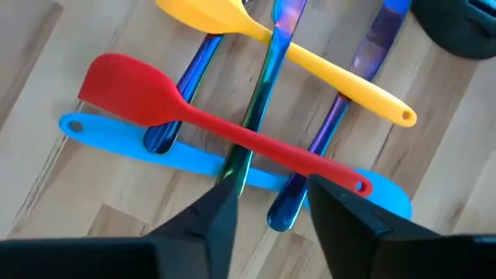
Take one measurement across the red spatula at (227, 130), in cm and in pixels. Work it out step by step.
Real span ≈ 20.6 cm
Endpoints: (88, 70), (370, 193)
Span in pixels = √((370 - 88)² + (193 - 70)²) = 308 px
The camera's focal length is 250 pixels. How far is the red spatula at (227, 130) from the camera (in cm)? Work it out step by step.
Distance from the camera = focal length · real span / span in pixels = 250 · 20.6 / 308 = 16.7 cm
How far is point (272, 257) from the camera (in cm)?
19.8
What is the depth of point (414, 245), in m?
0.05
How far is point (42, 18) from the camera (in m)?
0.18
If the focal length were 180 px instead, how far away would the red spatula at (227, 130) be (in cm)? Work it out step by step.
Distance from the camera = focal length · real span / span in pixels = 180 · 20.6 / 308 = 12.0 cm
